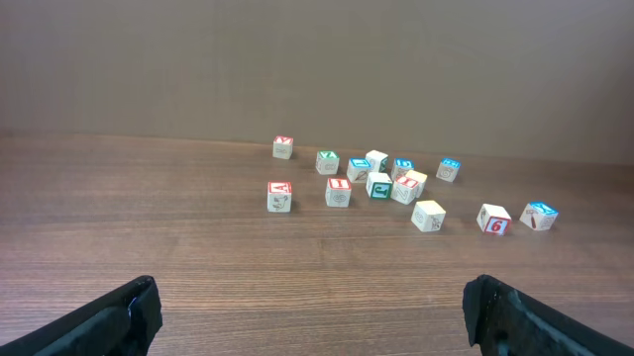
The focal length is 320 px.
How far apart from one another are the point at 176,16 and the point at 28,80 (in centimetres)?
26.5

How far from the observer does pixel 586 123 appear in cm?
70.0

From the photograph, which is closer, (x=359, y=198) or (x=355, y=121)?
(x=359, y=198)

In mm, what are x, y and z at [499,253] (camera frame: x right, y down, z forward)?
(233, 96, 410)

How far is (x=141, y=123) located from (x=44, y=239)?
0.290m

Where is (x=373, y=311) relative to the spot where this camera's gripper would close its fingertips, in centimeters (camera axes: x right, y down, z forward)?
(5.4, 9.3, 21.2)

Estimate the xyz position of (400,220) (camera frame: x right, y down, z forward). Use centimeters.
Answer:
(11.5, 5.8, 45.0)

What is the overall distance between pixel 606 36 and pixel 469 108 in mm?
282

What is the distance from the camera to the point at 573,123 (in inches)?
27.38

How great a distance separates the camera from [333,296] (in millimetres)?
317

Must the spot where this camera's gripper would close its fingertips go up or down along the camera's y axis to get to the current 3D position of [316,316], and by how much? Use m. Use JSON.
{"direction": "down", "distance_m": 0.093}

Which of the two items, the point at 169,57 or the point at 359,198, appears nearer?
the point at 359,198

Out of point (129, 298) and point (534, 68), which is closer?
point (129, 298)

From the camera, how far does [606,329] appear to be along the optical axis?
323 millimetres

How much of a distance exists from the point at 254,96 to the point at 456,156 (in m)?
0.435

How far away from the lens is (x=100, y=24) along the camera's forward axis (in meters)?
0.489

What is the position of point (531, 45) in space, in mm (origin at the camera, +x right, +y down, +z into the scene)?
(400, -250, 598)

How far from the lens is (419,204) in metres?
0.433

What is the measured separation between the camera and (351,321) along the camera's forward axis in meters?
0.293

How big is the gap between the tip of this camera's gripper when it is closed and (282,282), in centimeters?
24.2

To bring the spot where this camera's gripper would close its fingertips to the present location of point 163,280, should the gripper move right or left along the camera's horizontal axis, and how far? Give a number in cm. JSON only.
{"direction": "left", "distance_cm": 14.7}

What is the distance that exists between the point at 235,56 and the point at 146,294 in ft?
1.700

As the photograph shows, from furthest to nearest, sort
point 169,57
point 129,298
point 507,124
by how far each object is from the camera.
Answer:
point 507,124 > point 169,57 > point 129,298

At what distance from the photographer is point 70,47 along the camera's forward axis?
0.499 metres

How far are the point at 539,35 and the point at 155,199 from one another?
0.711m

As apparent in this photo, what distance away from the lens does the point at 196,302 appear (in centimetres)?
29.0

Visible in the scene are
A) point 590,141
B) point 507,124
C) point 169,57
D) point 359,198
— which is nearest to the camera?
point 359,198
